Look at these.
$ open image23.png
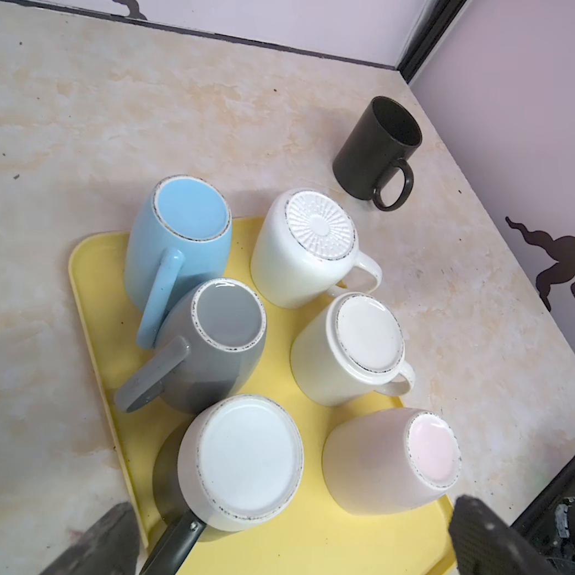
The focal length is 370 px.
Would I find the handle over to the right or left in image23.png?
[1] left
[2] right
1
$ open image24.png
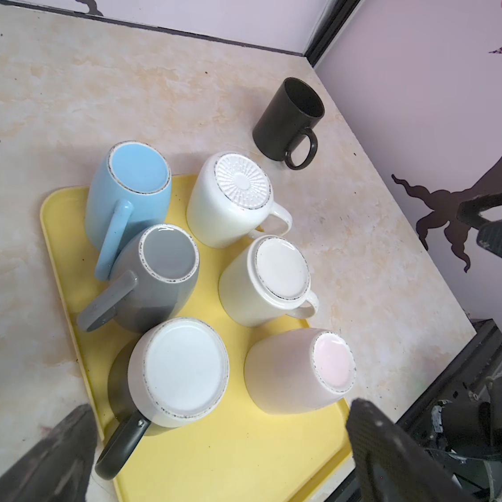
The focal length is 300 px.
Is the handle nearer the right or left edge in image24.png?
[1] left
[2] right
1
